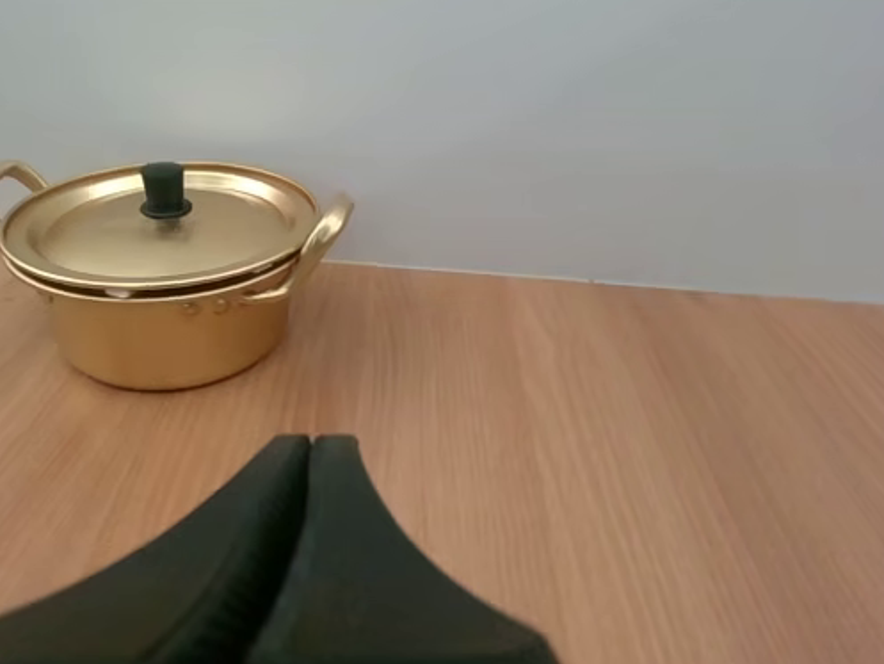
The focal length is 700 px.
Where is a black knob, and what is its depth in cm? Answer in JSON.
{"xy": [164, 191], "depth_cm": 37.3}
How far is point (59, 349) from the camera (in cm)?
39.9
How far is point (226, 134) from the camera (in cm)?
47.1
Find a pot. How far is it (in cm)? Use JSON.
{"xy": [175, 337], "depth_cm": 33.9}
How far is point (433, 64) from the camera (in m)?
0.438
